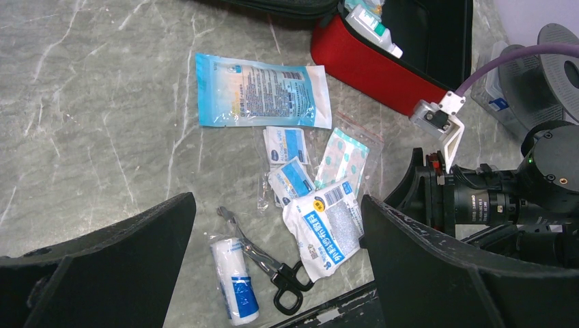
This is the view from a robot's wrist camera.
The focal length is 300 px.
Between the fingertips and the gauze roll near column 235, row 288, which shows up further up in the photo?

the fingertips

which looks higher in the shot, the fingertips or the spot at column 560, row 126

the spot at column 560, row 126

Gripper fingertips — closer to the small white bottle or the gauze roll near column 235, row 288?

gauze roll

